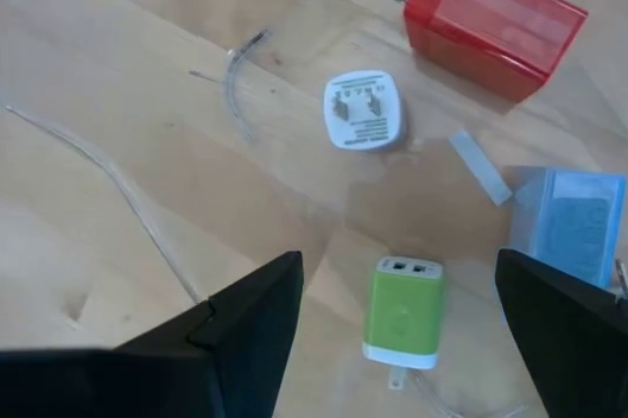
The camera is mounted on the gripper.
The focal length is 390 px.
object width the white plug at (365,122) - 3.0 cm
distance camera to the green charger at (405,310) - 15.6 cm
